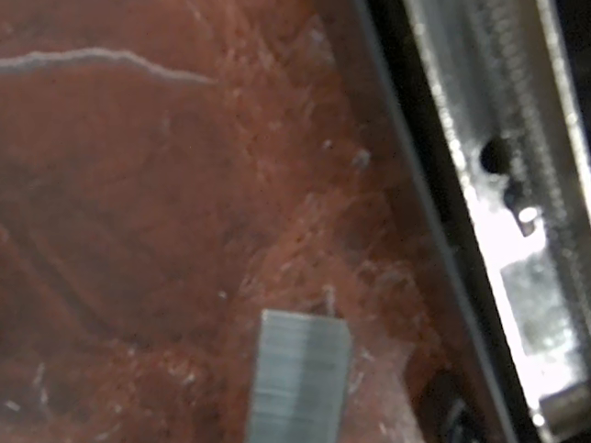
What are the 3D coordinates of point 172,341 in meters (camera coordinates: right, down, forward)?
(-0.017, 0.016, 0.087)

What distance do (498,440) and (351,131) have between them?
4.0 cm

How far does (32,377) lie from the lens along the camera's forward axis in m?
0.087

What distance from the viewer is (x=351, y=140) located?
0.274 ft

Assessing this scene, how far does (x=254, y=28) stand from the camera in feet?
0.263

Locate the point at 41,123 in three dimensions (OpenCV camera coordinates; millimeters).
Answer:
(-33, -12, 81)

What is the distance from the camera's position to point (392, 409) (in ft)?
0.298

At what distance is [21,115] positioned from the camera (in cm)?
8.0

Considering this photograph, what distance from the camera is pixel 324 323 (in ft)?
0.288

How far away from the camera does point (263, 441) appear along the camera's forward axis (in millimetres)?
91

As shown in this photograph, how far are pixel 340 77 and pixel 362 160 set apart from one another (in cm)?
1.1

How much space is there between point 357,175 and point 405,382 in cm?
3.0

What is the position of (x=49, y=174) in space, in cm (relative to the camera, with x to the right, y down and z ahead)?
(-3.3, -0.6, 8.2)

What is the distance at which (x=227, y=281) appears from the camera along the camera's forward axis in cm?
8.6

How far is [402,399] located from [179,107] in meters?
0.050

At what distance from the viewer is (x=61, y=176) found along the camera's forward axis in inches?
3.23

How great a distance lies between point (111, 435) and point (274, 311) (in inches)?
1.17
